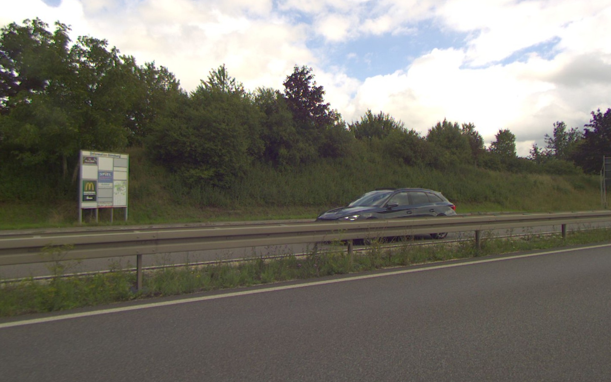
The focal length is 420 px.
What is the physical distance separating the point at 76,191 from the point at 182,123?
7562 mm

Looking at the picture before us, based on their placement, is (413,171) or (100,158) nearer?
(100,158)

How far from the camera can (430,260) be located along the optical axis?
8126 millimetres

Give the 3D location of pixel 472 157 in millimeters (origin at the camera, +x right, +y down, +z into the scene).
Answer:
(17669, -3429, 45709)

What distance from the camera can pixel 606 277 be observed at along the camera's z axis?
272 inches

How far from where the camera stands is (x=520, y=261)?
8129mm

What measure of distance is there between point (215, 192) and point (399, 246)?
1790cm

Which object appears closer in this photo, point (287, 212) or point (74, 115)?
point (74, 115)

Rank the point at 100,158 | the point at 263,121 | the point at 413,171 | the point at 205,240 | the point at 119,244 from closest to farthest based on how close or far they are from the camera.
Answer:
the point at 119,244, the point at 205,240, the point at 100,158, the point at 263,121, the point at 413,171

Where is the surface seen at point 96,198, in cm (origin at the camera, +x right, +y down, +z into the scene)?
(-1005, 34, 1958)

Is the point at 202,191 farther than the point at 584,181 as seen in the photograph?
No

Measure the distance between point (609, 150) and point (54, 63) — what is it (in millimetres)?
56600

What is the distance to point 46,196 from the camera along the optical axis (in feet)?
67.2

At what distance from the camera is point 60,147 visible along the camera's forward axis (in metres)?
19.5

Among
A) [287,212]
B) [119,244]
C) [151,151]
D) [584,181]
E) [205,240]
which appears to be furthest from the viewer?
[584,181]

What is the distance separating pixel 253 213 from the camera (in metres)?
23.7

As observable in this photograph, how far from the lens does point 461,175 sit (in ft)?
135

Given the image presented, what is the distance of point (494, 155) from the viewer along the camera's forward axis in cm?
5144

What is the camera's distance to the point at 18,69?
2227 cm

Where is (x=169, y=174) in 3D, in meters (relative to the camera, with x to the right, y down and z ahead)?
(-8.42, -0.96, 25.49)

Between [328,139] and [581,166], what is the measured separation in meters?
35.0

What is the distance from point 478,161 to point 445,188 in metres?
15.4

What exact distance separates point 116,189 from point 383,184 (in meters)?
21.3
